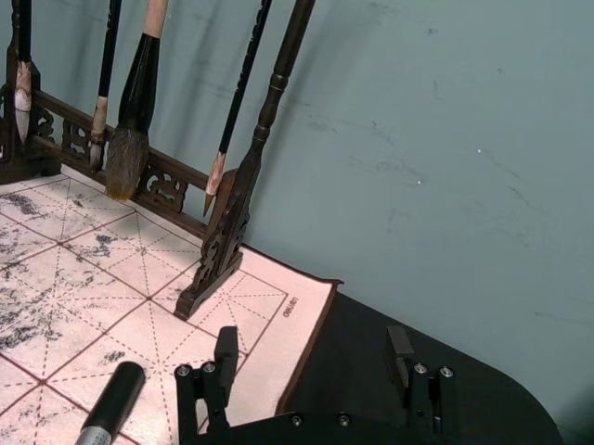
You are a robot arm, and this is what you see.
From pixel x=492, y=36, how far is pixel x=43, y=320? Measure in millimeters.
425
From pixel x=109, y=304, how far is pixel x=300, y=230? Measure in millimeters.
207
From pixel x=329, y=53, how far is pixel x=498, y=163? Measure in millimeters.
194
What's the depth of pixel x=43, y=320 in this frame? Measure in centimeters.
25.8
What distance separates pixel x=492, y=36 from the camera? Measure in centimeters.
31.4
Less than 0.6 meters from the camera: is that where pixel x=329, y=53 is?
yes
